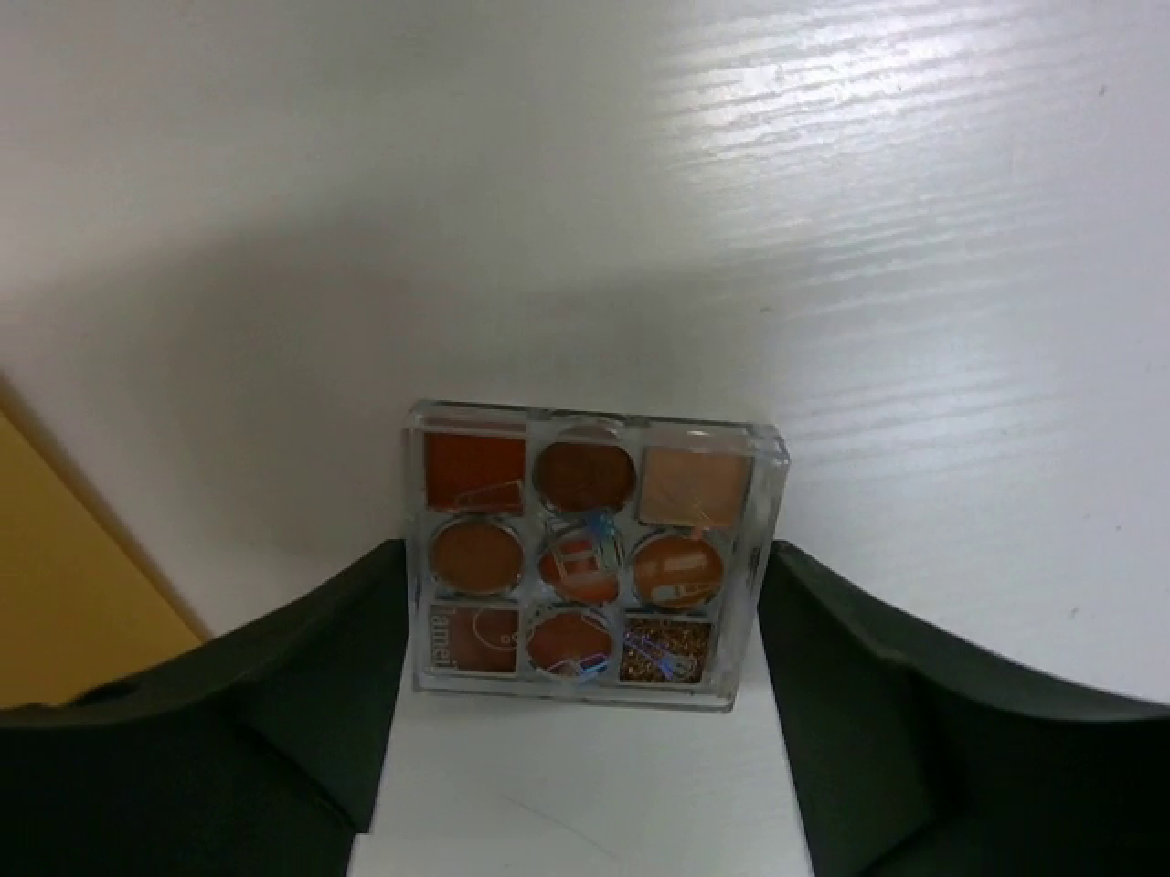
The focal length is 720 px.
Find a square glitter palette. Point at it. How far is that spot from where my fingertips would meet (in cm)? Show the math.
Where the fingertips would meet: at (584, 552), depth ~ 14.9 cm
Square glitter palette: at (591, 547), depth ~ 13.4 cm
Ahead = object depth - fingertip depth = 13.4 - 14.9 = -1.5 cm
Right of the fingertips ~ 0.1 cm
Down from the fingertips ~ -0.3 cm
Total distance = sqrt(ahead**2 + right**2 + down**2) = sqrt((-1.5)**2 + 0.1**2 + (-0.3)**2) = 1.5 cm
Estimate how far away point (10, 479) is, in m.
0.132
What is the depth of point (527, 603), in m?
0.140
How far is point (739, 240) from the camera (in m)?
0.121
